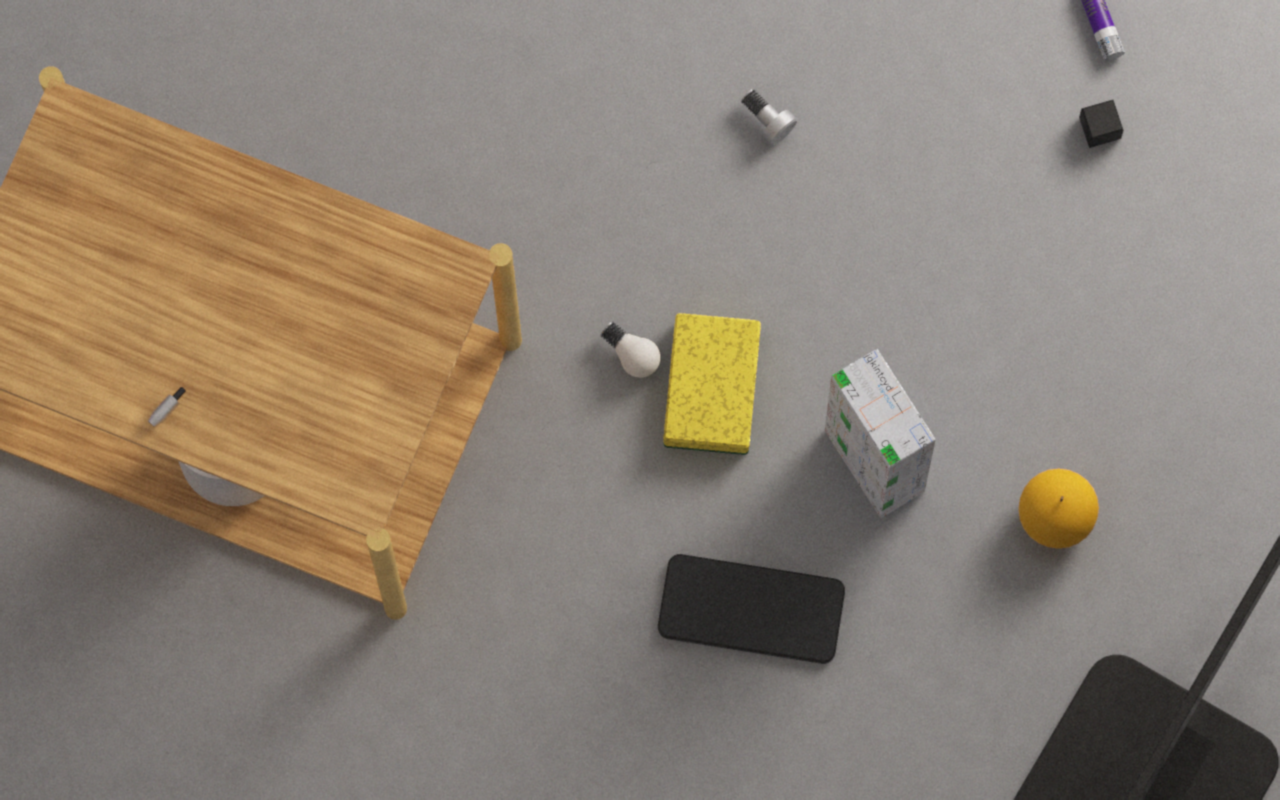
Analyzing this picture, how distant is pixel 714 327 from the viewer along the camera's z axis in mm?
4201

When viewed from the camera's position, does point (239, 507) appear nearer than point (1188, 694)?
No

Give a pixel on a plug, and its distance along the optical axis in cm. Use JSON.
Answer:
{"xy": [165, 408], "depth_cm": 393.6}

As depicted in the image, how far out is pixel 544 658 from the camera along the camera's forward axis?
4165 millimetres

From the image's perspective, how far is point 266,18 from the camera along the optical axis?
169.13 inches

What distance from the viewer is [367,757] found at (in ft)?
13.604

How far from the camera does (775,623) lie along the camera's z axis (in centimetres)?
416.2

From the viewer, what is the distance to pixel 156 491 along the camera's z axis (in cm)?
419.2

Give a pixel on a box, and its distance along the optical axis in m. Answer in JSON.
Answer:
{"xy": [879, 433], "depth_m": 4.020}

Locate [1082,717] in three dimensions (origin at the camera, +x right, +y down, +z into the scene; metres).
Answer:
(0.353, 0.253, 4.141)

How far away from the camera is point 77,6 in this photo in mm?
4299

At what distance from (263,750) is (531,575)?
257 millimetres

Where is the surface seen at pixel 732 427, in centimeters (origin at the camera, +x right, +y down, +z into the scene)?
(7.5, 2.2, 418.1)

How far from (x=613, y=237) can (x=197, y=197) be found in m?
0.413

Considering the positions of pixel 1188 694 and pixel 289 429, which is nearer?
pixel 1188 694

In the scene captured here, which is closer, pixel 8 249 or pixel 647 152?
pixel 8 249

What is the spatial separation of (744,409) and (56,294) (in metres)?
0.580

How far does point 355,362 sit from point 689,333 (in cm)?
35.6

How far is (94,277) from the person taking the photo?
13.033ft
